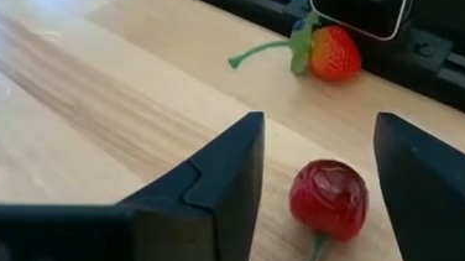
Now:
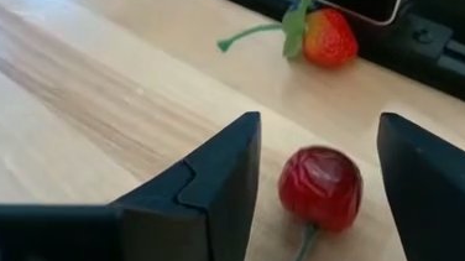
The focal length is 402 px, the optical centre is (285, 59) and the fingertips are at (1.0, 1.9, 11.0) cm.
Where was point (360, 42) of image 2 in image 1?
[363, 57]
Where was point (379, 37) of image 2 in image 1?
[381, 51]
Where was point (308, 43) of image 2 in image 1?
[314, 59]
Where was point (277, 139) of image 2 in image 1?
[287, 152]
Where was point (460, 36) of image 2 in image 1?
[460, 48]
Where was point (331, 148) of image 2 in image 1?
[339, 162]
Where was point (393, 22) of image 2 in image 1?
[395, 38]
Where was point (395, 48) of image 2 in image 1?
[397, 62]
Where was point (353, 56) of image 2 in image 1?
[357, 70]
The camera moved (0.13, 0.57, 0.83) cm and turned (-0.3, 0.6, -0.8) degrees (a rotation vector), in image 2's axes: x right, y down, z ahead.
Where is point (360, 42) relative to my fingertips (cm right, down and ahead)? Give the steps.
Same point in image 1: (363, 57)
Lens distortion: small
With the camera's turn undone = (363, 57) rotated by (0.3, -0.6, 0.8) degrees = (359, 56)
Shift in y = 56 - 42 = 14 px
Pixels from centre = 56 - 59 = -3 px
Depth = (focal length * move down - pixels from centre * move ahead) / shift = (402 * 0.57 - (-3) * 0.83) / 14 = (229.14 - (-2.49)) / 14 = 231.63 / 14 = 16.5 cm
Right of the camera = (x - centre x) * depth / focal length = (360 - 285) * 16.5 / 402 = 3.1 cm
Down from the camera = (y - centre y) * depth / focal length = (42 - 59) * 16.5 / 402 = -0.7 cm
From the fingertips = (right, down, depth) - fingertips = (3.1, -0.7, 16.5) - (1.0, 1.9, 11.0) = (2.1, -2.6, 5.5) cm
Is that point where the fingertips would close? no
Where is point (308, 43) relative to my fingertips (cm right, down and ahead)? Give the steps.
Same point in image 1: (314, 59)
Lens distortion: small
With the camera's turn undone = (314, 59) rotated by (0.3, -0.6, 0.8) degrees = (310, 57)
Shift in y = 57 - 43 = 14 px
Pixels from centre = 57 - 59 = -2 px
Depth = (focal length * move down - pixels from centre * move ahead) / shift = (402 * 0.57 - (-2) * 0.83) / 14 = (229.14 - (-1.66)) / 14 = 230.8 / 14 = 16.5 cm
Right of the camera = (x - centre x) * depth / focal length = (308 - 285) * 16.5 / 402 = 0.9 cm
Down from the camera = (y - centre y) * depth / focal length = (43 - 59) * 16.5 / 402 = -0.7 cm
From the fingertips = (right, down, depth) - fingertips = (0.9, -0.7, 16.5) - (1.0, 1.9, 11.0) = (-0.1, -2.6, 5.5) cm
Is that point where the fingertips would close? no
